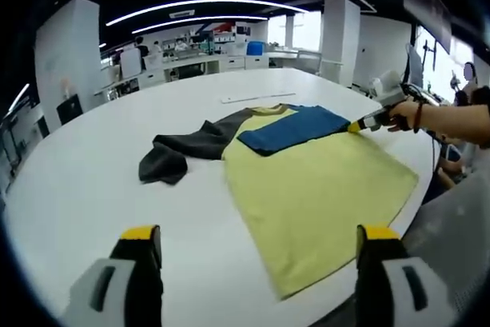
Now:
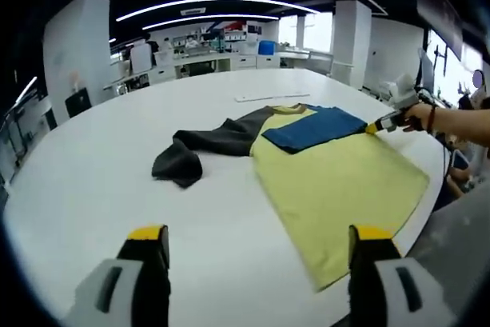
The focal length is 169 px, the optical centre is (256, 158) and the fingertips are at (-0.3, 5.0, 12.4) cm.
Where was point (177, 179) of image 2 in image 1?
[165, 178]
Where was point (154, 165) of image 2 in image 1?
[140, 169]
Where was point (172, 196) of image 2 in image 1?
[157, 197]
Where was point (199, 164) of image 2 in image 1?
[185, 164]
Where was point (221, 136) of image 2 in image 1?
[197, 140]
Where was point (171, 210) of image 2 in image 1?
[156, 211]
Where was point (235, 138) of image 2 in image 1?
[211, 142]
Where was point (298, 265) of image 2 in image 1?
[262, 273]
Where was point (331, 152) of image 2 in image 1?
[309, 152]
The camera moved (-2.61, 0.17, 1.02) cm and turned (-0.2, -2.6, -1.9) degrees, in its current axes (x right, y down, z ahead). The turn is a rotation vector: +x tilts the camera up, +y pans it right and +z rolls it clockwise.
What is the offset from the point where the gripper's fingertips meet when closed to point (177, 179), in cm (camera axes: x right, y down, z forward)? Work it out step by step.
In image 1: (165, 178)
Lens distortion: too large to triangulate
Estimated depth ≈ 25.9 cm
Right of the camera ≈ -13.3 cm
Down from the camera ≈ 3.6 cm
From the fingertips = (right, down, depth) - fingertips = (-13.3, 3.6, 25.9) - (-0.3, 5.0, 12.4) = (-13.0, -1.4, 13.5) cm
If I closed now, would that point be between the fingertips? no
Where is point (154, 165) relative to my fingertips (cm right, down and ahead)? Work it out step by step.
In image 1: (140, 169)
Lens distortion: too large to triangulate
Estimated depth ≈ 26.8 cm
Right of the camera ≈ -18.6 cm
Down from the camera ≈ 1.3 cm
From the fingertips = (right, down, depth) - fingertips = (-18.6, 1.3, 26.8) - (-0.3, 5.0, 12.4) = (-18.3, -3.7, 14.4) cm
If I closed now, would that point be between the fingertips? no
